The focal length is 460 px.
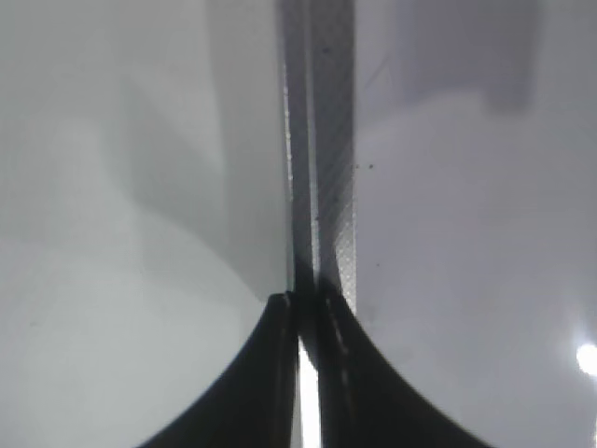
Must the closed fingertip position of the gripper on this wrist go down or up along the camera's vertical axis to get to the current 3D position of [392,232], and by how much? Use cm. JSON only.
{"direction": "up", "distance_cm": 2.9}

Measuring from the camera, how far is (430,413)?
70 millimetres

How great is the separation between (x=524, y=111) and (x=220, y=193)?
7.5cm

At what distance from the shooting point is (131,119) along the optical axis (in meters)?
0.104

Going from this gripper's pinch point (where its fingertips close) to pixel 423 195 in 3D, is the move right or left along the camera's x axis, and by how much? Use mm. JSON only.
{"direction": "right", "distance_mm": 29}

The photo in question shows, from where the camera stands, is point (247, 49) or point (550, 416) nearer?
point (247, 49)

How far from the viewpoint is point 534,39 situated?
0.104 metres

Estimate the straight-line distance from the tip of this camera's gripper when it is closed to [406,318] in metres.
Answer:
0.029

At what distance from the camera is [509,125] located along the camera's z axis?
110 millimetres

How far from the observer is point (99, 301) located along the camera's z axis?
117mm

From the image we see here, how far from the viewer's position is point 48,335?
11.9 cm

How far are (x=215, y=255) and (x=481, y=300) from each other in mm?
74

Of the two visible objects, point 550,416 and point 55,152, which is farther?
point 550,416

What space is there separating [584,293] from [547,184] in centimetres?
3.7

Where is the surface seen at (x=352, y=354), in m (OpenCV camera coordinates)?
(0.010, 0.028, 0.087)

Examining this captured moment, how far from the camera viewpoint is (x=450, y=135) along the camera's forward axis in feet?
0.364

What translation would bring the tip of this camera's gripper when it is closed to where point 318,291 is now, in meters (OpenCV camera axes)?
(0.003, -0.013, 0.005)

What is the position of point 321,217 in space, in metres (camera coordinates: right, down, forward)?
(0.006, 0.002, 0.119)

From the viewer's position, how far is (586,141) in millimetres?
113

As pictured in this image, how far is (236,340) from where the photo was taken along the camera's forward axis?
12.4 cm

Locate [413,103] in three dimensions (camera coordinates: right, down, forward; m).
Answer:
(0.027, -0.025, 0.109)

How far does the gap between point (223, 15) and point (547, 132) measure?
80 mm

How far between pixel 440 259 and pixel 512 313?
29mm

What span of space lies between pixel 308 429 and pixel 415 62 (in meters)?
0.103
